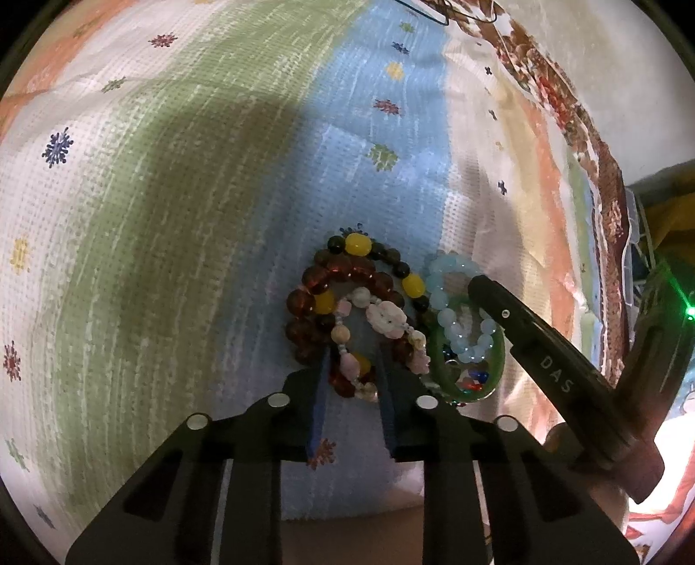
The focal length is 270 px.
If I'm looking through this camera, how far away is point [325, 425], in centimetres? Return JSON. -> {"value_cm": 12.5}
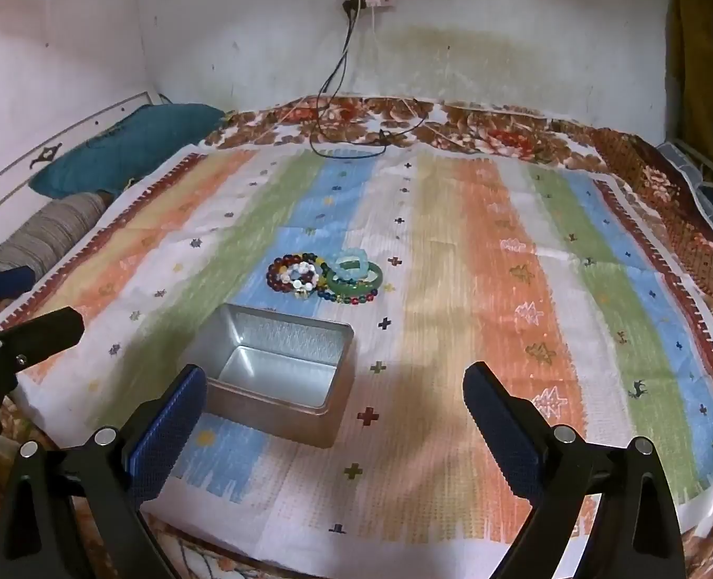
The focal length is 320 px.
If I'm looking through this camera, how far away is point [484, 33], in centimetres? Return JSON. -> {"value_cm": 72.3}
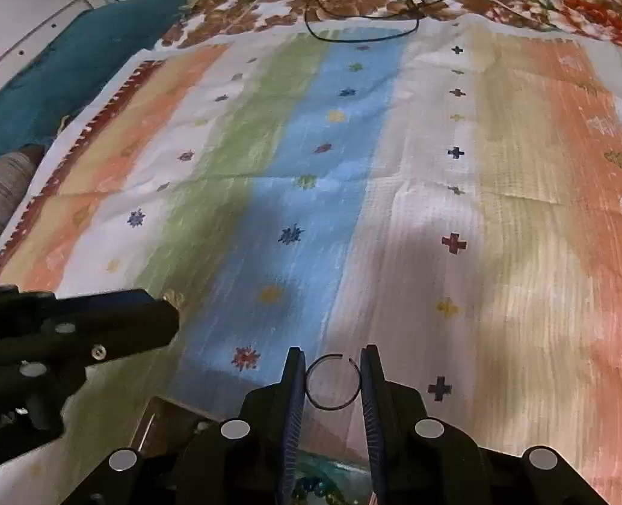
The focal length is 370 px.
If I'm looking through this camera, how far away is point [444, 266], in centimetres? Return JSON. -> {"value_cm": 26.4}
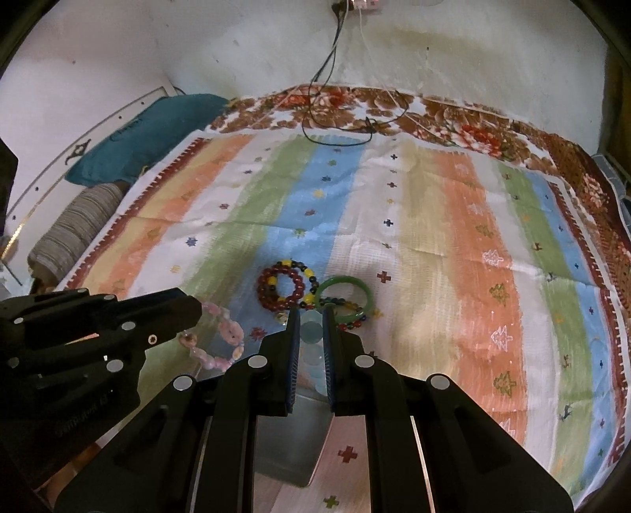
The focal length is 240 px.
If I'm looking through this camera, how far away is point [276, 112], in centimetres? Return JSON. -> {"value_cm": 75.9}
